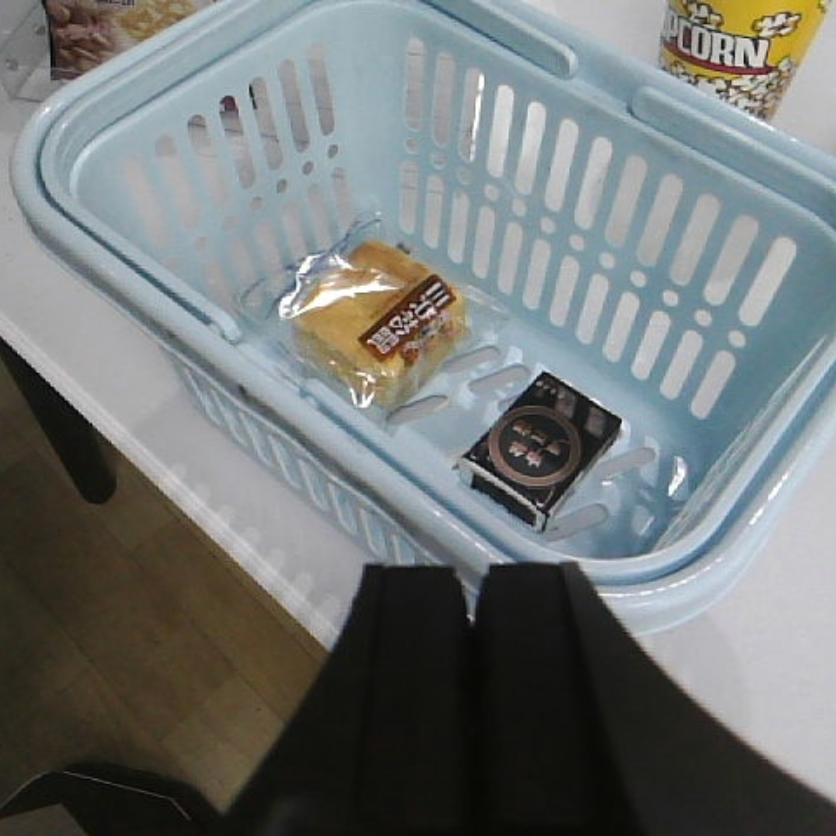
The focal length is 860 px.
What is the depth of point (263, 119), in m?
0.426
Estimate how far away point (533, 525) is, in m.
0.437
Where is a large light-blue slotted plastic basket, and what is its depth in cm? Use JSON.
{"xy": [707, 274], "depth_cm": 40.2}
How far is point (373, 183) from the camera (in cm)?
50.8
